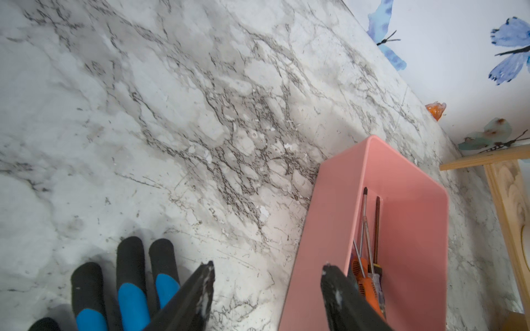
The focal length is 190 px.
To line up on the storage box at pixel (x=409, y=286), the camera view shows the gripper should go down.
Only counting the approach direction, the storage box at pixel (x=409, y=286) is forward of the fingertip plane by 8.0 cm.
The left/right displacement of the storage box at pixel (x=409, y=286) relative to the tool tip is 17.4 cm to the right.
